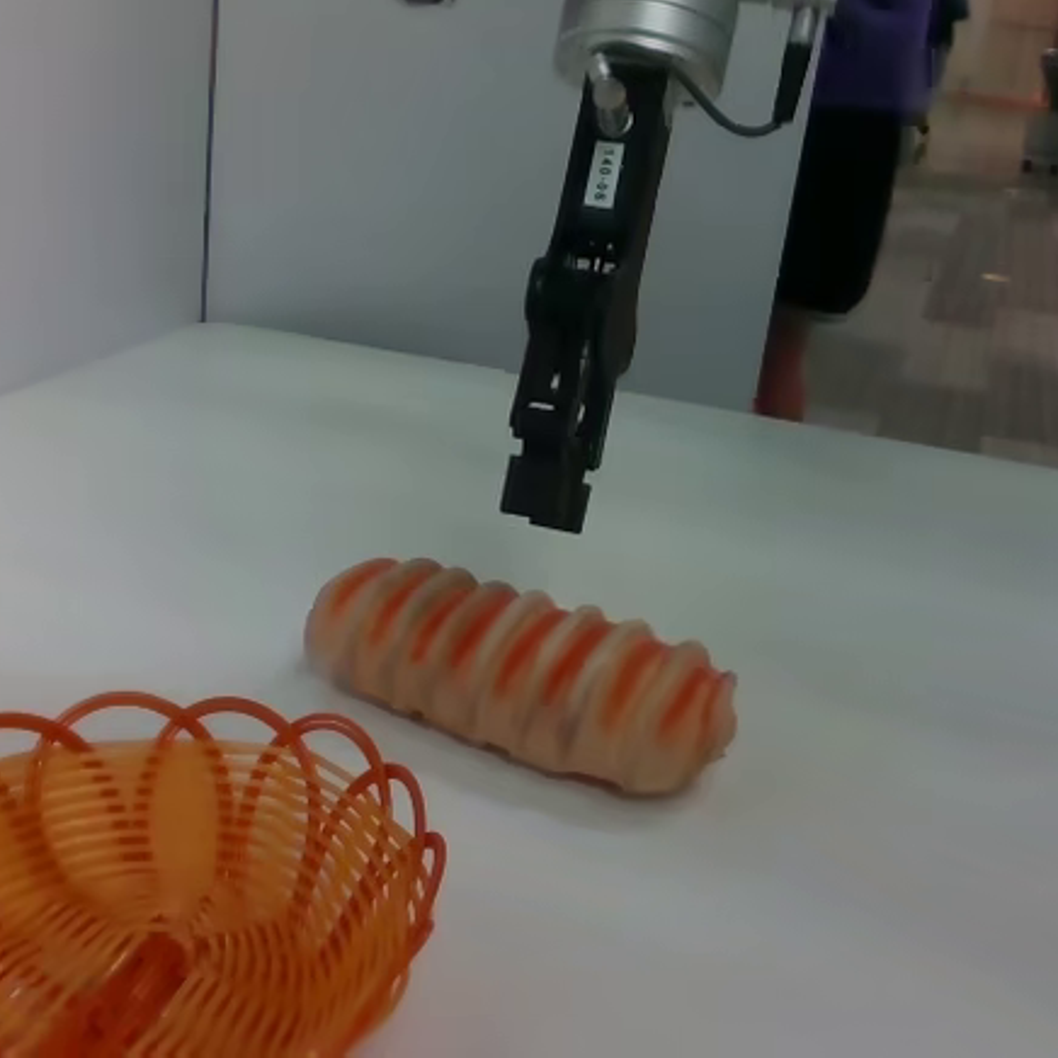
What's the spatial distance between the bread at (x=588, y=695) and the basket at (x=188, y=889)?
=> 13.1 cm
